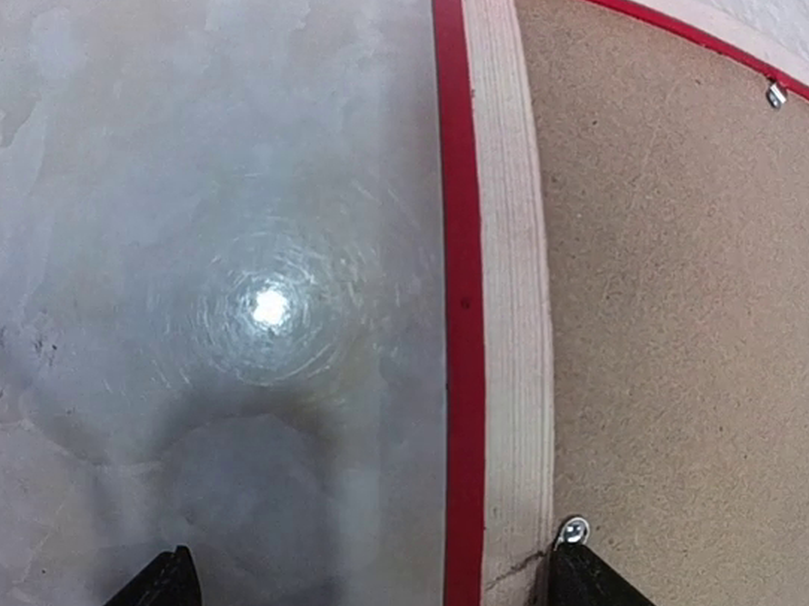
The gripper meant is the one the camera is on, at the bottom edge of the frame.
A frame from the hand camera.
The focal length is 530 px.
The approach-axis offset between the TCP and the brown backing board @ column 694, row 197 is 6.2 centimetres.
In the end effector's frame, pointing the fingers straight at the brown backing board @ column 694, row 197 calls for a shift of 8.9 centimetres right and 6.3 centimetres up.
